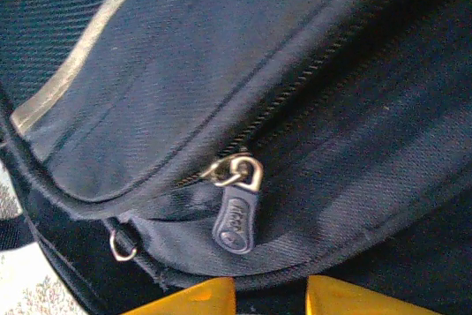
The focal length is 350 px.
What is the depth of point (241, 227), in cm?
9.8
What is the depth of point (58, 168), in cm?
10.5
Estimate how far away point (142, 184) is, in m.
0.089
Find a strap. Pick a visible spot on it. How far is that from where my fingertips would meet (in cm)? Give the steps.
Where the fingertips would meet: pixel (271, 294), depth ≈ 9.3 cm
Strap: pixel (6, 234), depth ≈ 21.2 cm
Forward = object depth − fingertip depth = 21.2 − 9.3 = 11.9 cm
Right of the fingertips ≈ -16.4 cm
Down from the fingertips ≈ 0.9 cm
Total distance = √(forward² + right² + down²) = √(11.9² + (-16.4)² + 0.9²) = 20.3 cm
